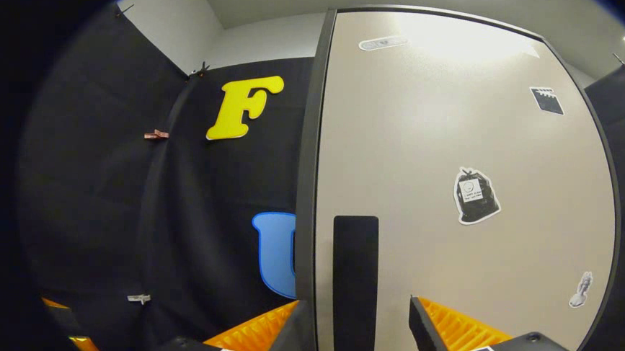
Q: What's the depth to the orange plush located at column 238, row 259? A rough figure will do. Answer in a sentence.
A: I can't find the orange plush in this picture.
Q: Point to the cabinet door.
A: column 463, row 220
Q: I'm wondering how far the spot at pixel column 262, row 329 is from the spot at pixel column 426, row 78. A rough figure will do. Tell me briefly.
A: About 267 millimetres.
